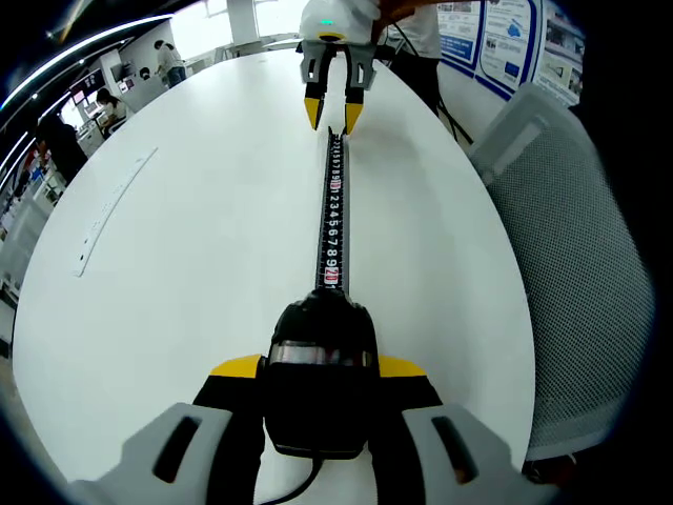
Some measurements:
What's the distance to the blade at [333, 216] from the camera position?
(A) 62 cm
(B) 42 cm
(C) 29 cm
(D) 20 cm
D
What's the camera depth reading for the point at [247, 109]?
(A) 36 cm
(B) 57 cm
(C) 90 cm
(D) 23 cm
A
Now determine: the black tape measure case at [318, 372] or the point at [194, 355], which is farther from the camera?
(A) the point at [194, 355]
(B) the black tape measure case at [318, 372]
A
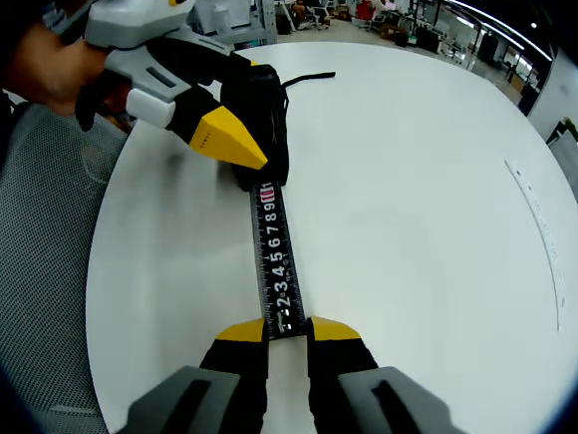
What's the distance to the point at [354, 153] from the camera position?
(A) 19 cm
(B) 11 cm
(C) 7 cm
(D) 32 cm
A
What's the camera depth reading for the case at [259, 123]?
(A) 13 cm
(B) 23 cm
A
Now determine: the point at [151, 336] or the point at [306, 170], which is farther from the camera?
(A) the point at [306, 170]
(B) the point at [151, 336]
A
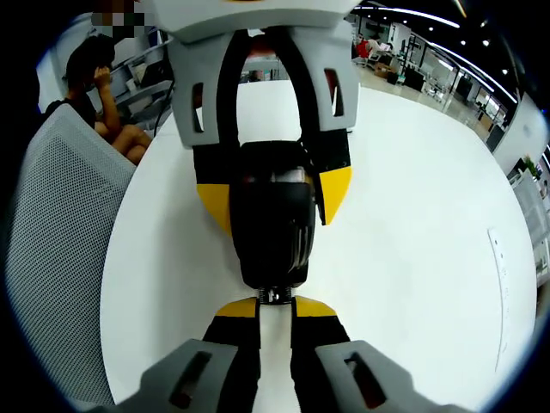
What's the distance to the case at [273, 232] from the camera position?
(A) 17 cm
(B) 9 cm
B
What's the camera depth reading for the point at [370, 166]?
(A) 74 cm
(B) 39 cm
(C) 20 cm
C
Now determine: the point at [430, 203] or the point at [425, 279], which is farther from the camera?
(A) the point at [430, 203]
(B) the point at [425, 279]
A
